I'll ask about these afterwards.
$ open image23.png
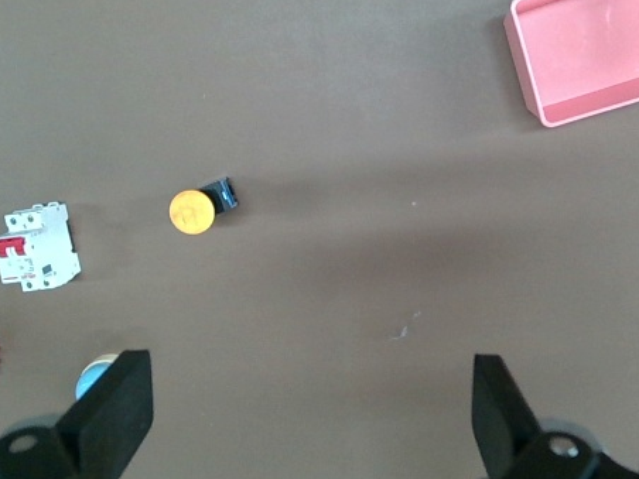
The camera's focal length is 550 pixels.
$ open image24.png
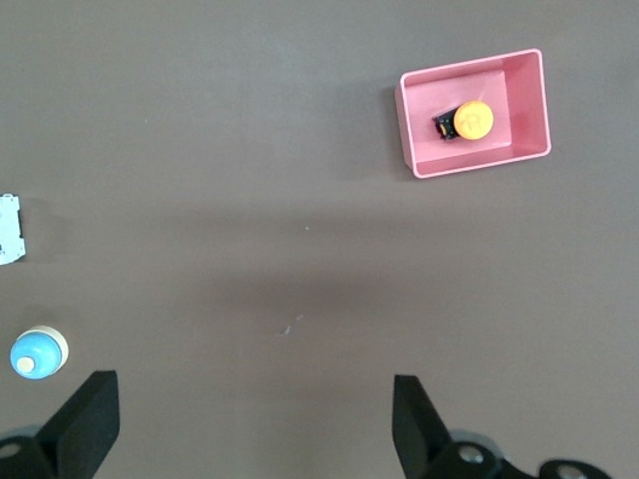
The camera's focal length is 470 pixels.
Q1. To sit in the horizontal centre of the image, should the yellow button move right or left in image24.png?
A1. Left.

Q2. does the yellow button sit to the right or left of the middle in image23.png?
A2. Left.

